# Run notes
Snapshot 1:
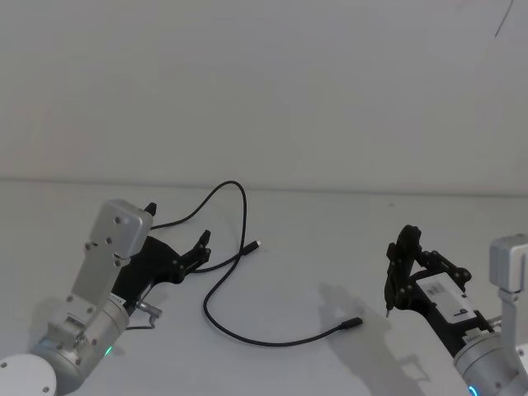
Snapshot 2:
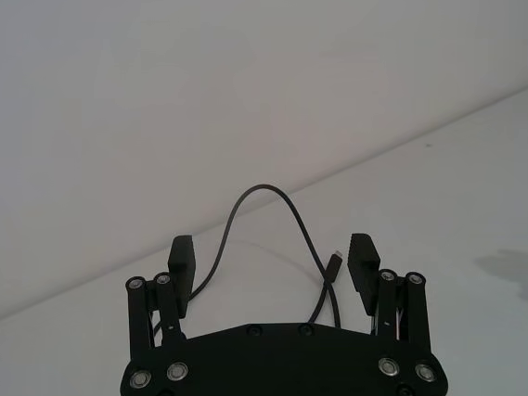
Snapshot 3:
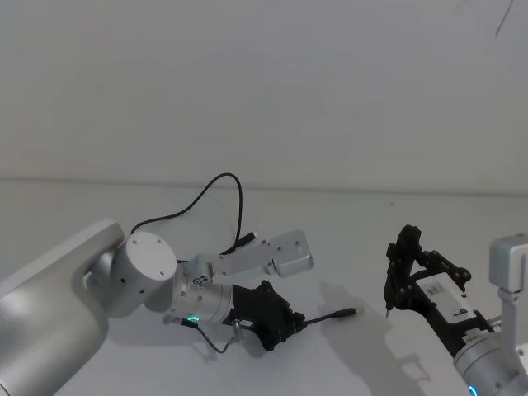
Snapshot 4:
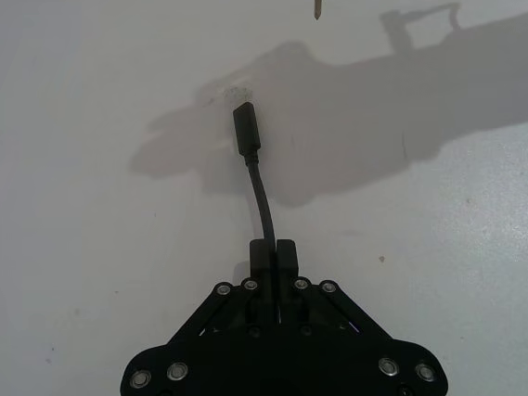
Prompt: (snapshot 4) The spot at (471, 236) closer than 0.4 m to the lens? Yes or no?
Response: yes

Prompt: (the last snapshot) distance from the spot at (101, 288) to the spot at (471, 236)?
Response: Around 0.176 m.

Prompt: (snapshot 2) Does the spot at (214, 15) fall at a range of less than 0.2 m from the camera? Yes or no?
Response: no

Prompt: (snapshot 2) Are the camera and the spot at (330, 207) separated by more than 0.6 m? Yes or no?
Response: no

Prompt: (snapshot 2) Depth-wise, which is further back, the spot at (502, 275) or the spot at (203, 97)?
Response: Probably the spot at (203, 97).

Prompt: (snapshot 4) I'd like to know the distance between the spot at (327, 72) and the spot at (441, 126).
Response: I get 0.070 m.

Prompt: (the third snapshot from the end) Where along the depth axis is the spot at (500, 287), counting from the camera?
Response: Close to 0.306 m.

